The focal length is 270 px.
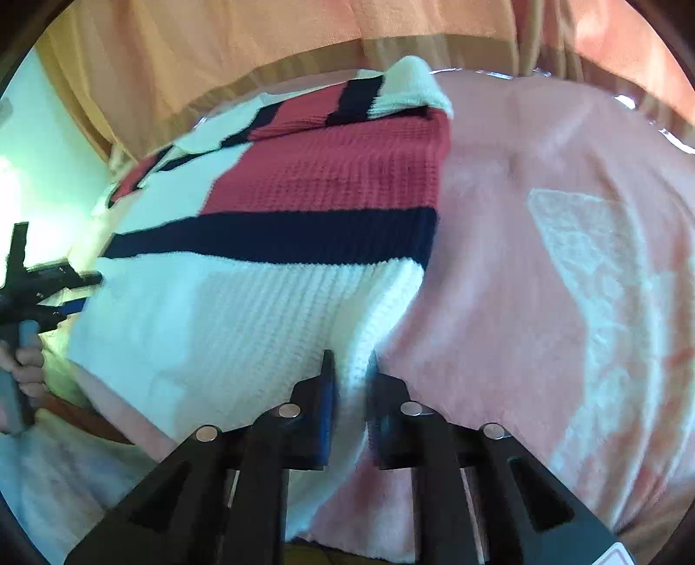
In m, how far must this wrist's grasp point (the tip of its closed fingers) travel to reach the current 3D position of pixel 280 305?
0.047

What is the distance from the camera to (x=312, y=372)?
0.394 feet

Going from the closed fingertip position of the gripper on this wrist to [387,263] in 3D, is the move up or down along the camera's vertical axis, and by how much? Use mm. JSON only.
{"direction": "up", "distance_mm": 49}

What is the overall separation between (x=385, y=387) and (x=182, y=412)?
0.123m

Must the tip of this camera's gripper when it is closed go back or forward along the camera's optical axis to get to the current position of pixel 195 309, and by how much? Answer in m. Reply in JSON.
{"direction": "forward", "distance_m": 0.027}

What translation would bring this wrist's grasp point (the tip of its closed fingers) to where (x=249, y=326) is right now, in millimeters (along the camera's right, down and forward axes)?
(-54, -15, 11)

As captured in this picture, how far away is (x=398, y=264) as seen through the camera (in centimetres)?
13.0

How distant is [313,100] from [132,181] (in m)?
0.473

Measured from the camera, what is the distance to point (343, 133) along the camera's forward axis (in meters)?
0.220

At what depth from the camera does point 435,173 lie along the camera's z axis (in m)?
0.160

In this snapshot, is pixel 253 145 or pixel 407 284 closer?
pixel 407 284

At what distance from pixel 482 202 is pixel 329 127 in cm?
17.5

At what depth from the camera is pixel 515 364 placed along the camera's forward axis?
0.325ft

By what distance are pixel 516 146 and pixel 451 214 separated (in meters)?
0.105

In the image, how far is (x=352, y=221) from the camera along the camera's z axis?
0.514 ft

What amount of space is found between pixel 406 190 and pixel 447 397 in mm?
123

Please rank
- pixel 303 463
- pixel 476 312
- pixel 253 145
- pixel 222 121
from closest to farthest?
pixel 303 463, pixel 476 312, pixel 253 145, pixel 222 121

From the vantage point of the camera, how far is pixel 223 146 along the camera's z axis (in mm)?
289

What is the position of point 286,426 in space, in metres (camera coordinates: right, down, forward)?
(-0.017, 0.040, 0.067)

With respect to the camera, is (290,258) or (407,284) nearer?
(407,284)

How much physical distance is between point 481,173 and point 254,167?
198 millimetres

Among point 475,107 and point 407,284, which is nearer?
point 407,284

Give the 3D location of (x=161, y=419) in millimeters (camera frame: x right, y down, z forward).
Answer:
(-116, 83, 123)

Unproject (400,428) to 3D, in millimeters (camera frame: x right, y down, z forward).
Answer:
(17, 42, 71)

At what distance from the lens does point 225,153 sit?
0.898 ft

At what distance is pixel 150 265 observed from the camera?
195 millimetres

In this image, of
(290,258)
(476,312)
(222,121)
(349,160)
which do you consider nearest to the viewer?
(476,312)
